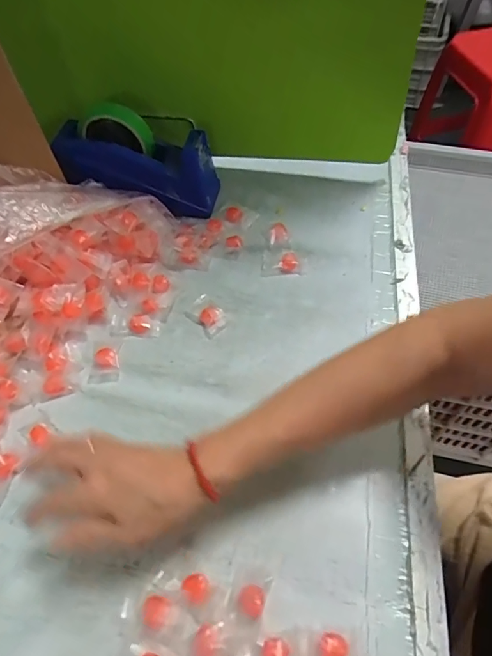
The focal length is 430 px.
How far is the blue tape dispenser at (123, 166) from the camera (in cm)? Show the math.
Opposite edges: (60, 167), (216, 171)
Physical size: about 20.1 cm
Size in the image = sqrt((216 - 60)^2 + (171 - 167)^2) = 156 px
Depth = focal length * physical size / size in the image = 430 * 20.1 / 156 = 55.4 cm
